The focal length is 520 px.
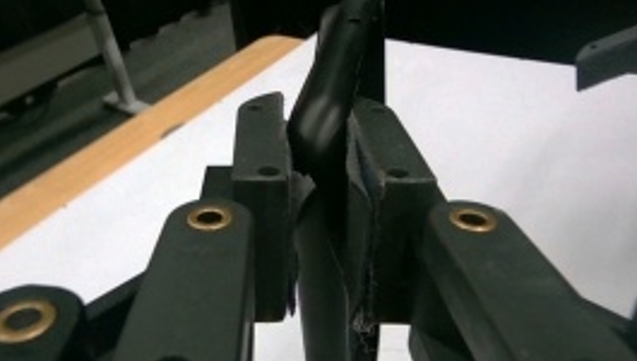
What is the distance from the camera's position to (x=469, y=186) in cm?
41.4

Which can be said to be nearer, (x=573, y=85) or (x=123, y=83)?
(x=573, y=85)

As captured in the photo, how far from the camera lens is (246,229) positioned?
0.07m

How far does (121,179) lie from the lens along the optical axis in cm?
46.6

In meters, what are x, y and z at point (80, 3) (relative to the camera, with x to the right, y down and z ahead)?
(-0.917, -0.680, 1.912)

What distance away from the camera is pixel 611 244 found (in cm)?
35.7

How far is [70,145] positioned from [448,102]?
1.61 meters

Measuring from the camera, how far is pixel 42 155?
1750 millimetres

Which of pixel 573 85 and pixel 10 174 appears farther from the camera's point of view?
pixel 10 174

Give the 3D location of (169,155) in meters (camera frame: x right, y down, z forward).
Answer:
(-0.143, -0.024, 0.489)

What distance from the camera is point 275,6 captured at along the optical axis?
5.033ft

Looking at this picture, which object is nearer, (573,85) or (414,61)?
(573,85)

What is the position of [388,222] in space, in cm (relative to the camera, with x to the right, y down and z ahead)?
(1.1, 0.7, 8.7)

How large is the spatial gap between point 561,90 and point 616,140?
0.09 m

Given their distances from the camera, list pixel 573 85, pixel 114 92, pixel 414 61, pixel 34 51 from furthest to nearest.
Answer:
pixel 114 92 > pixel 34 51 > pixel 414 61 > pixel 573 85

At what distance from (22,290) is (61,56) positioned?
1.89 m

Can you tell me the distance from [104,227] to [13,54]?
148.9cm

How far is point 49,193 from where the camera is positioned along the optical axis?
488mm

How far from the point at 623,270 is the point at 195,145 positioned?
1.169 ft

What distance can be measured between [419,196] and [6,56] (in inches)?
72.47

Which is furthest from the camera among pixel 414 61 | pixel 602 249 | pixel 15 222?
pixel 414 61

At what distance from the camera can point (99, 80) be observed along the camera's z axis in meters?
2.18

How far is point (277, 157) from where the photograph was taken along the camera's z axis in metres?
0.09
